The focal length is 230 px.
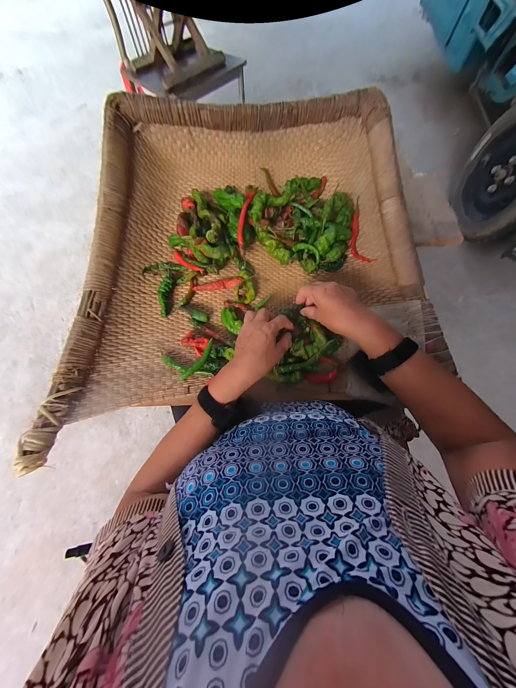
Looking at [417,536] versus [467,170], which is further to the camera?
[467,170]

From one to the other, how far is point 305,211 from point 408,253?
0.22m

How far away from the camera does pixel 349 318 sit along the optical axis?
33.6 centimetres

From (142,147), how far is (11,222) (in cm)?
126.8

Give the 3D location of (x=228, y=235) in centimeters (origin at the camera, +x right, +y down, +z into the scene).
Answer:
(-6.5, -23.7, 49.7)

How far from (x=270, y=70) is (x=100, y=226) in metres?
2.39

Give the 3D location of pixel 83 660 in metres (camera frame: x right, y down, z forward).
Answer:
(-0.105, 0.192, 0.137)

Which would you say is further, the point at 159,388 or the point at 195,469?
the point at 159,388

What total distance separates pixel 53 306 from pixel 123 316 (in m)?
0.82

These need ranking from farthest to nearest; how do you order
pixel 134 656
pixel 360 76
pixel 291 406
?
pixel 360 76 > pixel 291 406 > pixel 134 656

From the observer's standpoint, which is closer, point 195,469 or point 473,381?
point 195,469

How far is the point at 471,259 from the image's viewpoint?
1.03m

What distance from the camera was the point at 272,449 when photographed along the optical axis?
25.1 centimetres

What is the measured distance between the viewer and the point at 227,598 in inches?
5.76

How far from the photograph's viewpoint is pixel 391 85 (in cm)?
164.1

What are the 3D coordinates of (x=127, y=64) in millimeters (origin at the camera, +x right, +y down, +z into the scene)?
(-531, -1135, 922)

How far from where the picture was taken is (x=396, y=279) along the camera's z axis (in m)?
0.43

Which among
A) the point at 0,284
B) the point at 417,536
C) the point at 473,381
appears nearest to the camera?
the point at 417,536

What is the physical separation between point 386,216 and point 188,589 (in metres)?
0.59

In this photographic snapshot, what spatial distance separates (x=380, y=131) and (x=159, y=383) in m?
0.65

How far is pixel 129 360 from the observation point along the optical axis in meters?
0.41

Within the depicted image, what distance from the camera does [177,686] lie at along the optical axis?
12.2cm

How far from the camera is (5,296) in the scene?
101.6 centimetres
